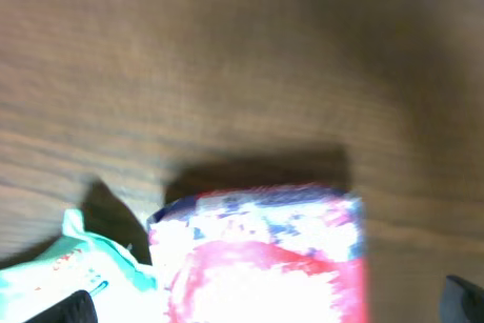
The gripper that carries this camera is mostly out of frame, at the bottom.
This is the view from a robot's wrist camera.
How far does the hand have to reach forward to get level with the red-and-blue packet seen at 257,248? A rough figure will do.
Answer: Around 8 centimeters to go.
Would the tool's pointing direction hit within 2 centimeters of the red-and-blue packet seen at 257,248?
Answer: No.
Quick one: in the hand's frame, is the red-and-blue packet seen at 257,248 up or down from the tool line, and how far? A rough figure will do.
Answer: The gripper should go 4 centimeters down.
